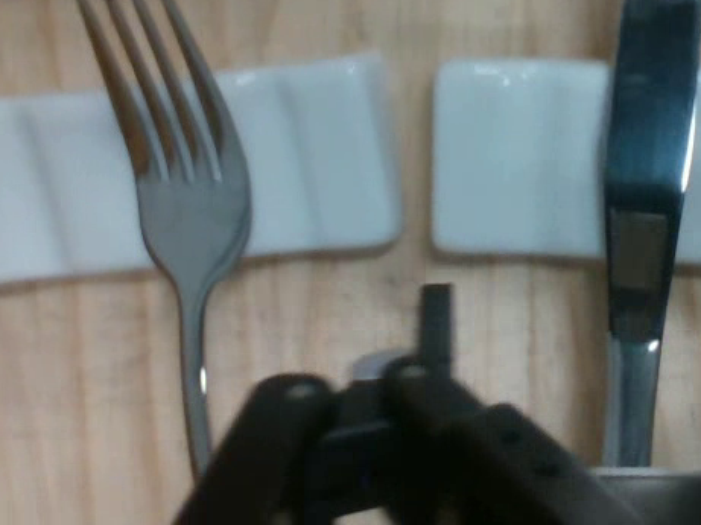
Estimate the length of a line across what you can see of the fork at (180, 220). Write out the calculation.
Actual size ≈ 2.7 cm
Endpoints: (141, 231), (250, 203)
Size in pixels = √((250 − 141)² + (231 − 203)²) = 113 px
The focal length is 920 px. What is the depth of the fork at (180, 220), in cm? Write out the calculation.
Distance = focal length × actual size ÷ size in pixels = 920 × 2.7 ÷ 113 = 22.0 cm
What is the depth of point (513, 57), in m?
0.220
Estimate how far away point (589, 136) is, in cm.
20.8
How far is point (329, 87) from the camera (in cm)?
21.3
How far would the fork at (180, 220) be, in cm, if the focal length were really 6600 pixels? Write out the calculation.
Distance = focal length × actual size ÷ size in pixels = 6600 × 2.7 ÷ 113 = 157.7 cm
